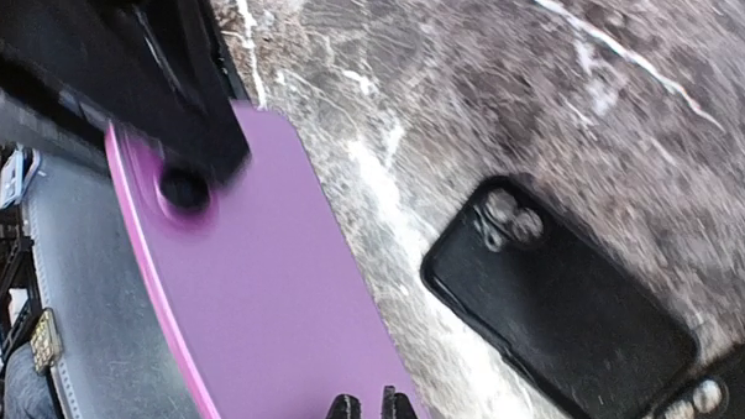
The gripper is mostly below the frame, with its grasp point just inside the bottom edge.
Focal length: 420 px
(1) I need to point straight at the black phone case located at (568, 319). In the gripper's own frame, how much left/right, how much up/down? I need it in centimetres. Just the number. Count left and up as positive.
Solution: [-10.2, -5.3]
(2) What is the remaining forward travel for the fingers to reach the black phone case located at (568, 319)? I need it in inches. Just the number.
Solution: 3.4
